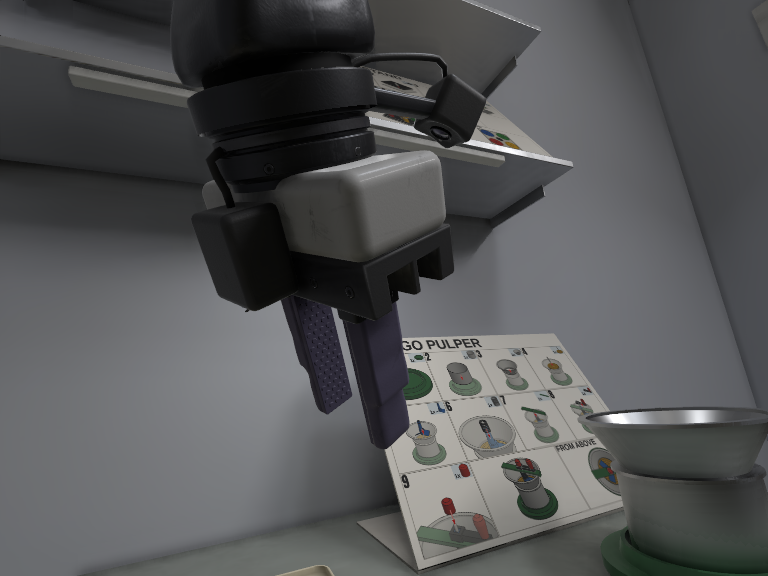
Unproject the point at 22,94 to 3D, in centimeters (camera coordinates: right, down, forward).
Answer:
(-42.3, -22.6, 44.9)

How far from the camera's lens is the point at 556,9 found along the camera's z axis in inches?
51.08

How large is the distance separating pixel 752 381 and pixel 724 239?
442 millimetres

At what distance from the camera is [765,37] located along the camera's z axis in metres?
1.133

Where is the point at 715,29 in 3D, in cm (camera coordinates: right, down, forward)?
(109.0, -85.0, 126.0)

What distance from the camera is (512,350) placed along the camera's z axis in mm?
687

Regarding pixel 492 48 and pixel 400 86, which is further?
pixel 492 48

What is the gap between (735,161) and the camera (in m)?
1.203

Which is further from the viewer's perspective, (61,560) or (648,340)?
(648,340)

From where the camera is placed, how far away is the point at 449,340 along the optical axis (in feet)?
2.151

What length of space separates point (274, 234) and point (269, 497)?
0.569 metres

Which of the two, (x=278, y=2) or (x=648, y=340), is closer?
(x=278, y=2)

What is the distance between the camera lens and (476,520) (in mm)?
449

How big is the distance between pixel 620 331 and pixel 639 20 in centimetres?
131.3

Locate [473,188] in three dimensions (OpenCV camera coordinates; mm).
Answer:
(178, -197, 761)

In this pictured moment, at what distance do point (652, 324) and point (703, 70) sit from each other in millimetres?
928

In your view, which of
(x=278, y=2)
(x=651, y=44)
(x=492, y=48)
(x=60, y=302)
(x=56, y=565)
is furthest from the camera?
(x=651, y=44)

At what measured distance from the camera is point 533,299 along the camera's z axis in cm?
90.0

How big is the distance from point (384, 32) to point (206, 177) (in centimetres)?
46.0

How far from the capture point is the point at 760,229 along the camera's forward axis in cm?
114.3

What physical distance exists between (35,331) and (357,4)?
62.6 cm

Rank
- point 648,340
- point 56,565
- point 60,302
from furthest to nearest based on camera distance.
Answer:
1. point 648,340
2. point 60,302
3. point 56,565

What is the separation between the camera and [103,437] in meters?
0.519
